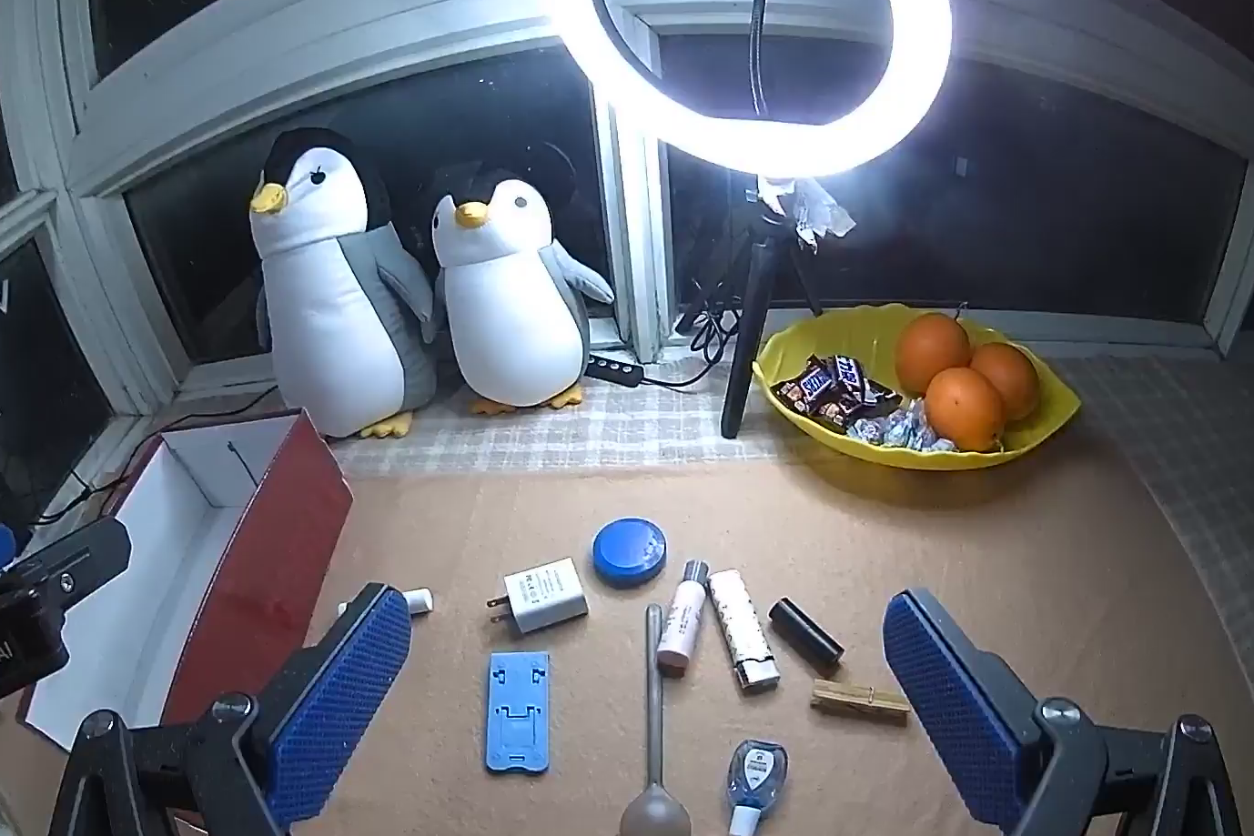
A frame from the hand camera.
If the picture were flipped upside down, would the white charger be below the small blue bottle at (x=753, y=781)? yes
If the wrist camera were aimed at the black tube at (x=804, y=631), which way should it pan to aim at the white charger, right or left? left
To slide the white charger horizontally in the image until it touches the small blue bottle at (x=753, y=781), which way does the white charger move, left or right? right
